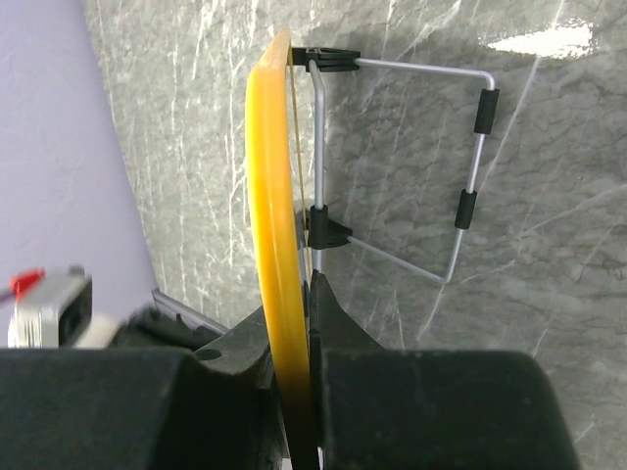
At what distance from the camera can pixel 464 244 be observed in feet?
0.93

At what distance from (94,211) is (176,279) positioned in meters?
0.20

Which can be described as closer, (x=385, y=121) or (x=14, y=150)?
(x=385, y=121)

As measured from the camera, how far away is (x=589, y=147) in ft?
0.70

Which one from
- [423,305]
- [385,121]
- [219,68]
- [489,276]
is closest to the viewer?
[489,276]

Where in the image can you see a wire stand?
(472, 166)

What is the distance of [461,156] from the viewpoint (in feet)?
0.87

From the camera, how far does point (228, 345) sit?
0.259 ft

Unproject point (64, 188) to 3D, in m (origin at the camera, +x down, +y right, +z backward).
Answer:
(-0.079, -0.454, -0.672)

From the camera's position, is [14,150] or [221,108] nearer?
[221,108]

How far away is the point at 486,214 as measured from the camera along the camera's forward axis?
0.27 m

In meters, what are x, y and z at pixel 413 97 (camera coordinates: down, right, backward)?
(-0.098, 0.067, -0.276)

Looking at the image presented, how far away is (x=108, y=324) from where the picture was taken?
0.25 meters

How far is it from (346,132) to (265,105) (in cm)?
27.3

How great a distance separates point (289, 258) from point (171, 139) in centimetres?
54.8

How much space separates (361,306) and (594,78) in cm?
25.9

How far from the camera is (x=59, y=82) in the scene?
2.131 feet

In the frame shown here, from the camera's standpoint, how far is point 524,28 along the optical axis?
0.22 metres
